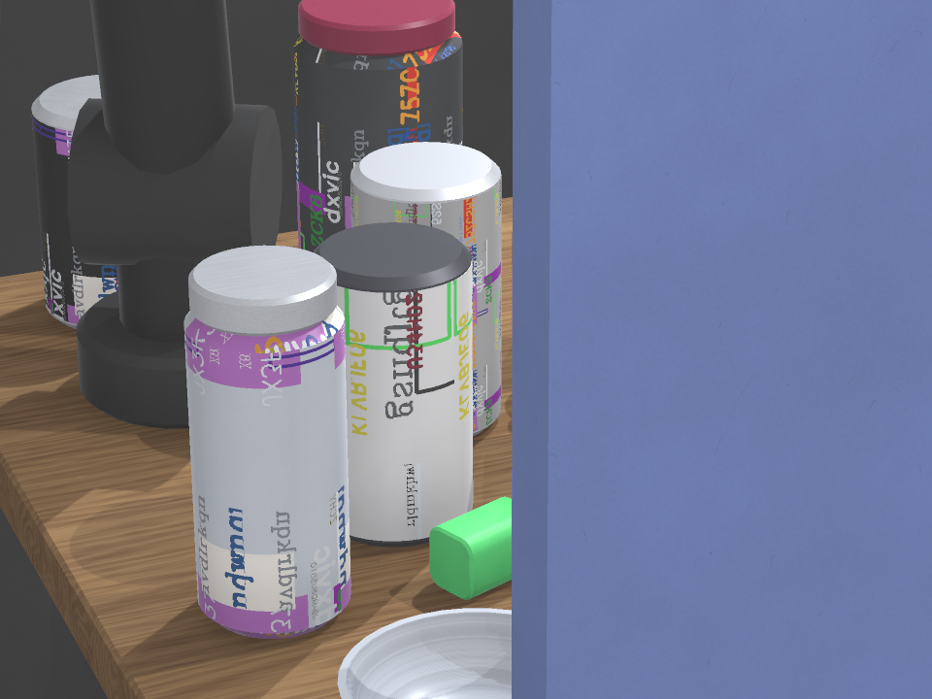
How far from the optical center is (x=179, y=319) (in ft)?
4.231

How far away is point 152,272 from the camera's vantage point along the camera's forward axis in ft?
4.206

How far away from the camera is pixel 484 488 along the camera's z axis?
1.239m

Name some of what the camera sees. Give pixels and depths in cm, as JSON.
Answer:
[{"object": "jar", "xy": [268, 440], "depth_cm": 108.1}, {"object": "plug", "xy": [473, 549], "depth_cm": 113.8}]

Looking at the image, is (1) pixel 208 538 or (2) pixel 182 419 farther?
(2) pixel 182 419

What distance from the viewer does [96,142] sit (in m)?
1.263

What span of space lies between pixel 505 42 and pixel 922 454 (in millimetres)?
1125

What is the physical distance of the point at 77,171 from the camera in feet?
4.135

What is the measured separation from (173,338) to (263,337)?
23.2 cm

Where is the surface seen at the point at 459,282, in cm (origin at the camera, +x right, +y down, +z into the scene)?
(-0.3, -2.7, 115.4)

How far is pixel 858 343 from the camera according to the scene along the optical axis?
64.2 centimetres

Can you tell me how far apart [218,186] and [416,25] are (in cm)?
15.4

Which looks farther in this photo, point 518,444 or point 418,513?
point 418,513

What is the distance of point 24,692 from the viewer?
1.812 metres

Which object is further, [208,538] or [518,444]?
[208,538]

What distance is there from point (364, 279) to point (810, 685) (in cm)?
49.3

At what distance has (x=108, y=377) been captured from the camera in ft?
4.234

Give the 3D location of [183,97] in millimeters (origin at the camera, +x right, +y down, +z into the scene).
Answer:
(-122, -109, 1236)
